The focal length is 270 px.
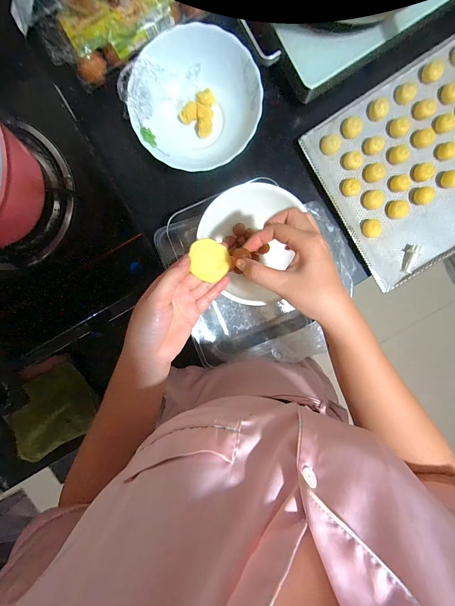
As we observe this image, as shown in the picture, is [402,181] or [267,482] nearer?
[267,482]

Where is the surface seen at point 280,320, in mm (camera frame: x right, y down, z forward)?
(93, 31, 468)

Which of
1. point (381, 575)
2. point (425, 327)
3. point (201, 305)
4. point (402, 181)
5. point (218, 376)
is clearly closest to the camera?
point (381, 575)

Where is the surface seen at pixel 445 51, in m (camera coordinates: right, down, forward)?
(0.368, -0.424, 0.448)

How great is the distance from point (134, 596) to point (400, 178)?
0.585 m

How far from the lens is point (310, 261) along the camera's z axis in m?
0.259

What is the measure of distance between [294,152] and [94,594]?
563 millimetres

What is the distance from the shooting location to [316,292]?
0.265m

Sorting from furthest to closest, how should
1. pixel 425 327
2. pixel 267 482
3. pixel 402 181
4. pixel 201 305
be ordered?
1. pixel 425 327
2. pixel 402 181
3. pixel 201 305
4. pixel 267 482

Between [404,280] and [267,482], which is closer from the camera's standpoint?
[267,482]

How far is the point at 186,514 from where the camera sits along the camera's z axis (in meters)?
0.167

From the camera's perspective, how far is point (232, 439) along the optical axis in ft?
0.688

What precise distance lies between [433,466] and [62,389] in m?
0.560

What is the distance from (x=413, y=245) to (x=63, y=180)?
22.37 inches

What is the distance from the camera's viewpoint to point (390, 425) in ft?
0.923

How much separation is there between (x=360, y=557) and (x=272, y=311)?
371 millimetres

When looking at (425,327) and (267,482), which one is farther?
(425,327)

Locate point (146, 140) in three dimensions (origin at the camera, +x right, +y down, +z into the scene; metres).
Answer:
(-0.124, -0.251, 0.409)

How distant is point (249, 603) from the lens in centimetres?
12.6

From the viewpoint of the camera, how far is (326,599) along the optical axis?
0.482ft

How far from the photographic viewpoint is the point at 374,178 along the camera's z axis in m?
0.451

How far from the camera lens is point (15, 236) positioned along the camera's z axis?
1.094 feet

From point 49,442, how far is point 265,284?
1.679 feet
